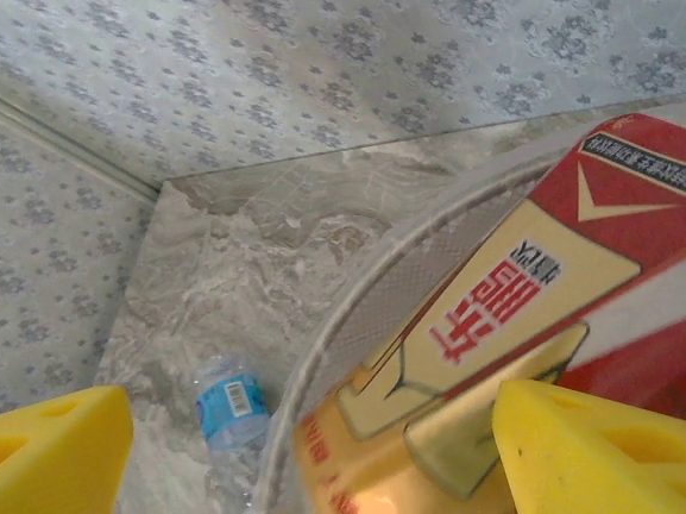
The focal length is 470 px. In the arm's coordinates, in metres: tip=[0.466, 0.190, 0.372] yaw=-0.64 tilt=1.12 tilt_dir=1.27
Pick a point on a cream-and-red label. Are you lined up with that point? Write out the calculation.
Cream-and-red label: at (508, 300)
Where the gripper would land if it went straight down: (389, 428)
Error right in the image ≈ 0.035 m
Error up in the image ≈ 0.026 m
Image right, in the arm's axes = (cos(yaw), sin(yaw)) = (cos(-0.64), sin(-0.64)) = (0.802, -0.597)
Image up, in the arm's axes = (-sin(yaw), cos(yaw)) = (0.597, 0.802)
Move = error right * image right + error up * image up = 0.035 * (0.802, -0.597) + 0.026 * (0.597, 0.802) = (0.044, 0.000) m
New position = tip + move = (0.466, 0.190) + (0.044, 0.000) = (0.510, 0.190) m
Distance to move = sqrt(0.044^2 + 0.000^2) = 0.044 m
Lined up (within 0.02 m)? 0.044 >= 0.02, so no
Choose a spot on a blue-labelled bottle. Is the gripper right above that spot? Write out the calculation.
Blue-labelled bottle: at (228, 407)
Where the gripper would land if it went straight down: (389, 428)
Error right in the image ≈ -0.295 m
Error up in the image ≈ 0.085 m
Image right, in the arm's axes = (cos(yaw), sin(yaw)) = (cos(-0.64), sin(-0.64)) = (0.802, -0.597)
Image up, in the arm's axes = (-sin(yaw), cos(yaw)) = (0.597, 0.802)
Move = error right * image right + error up * image up = -0.295 * (0.802, -0.597) + 0.085 * (0.597, 0.802) = (-0.186, 0.244) m
New position = tip + move = (0.466, 0.190) + (-0.186, 0.244) = (0.280, 0.434) m
Distance to move = sqrt((-0.186)^2 + 0.244^2) = 0.307 m
Lined up (within 0.02 m)? 0.307 >= 0.02, so no
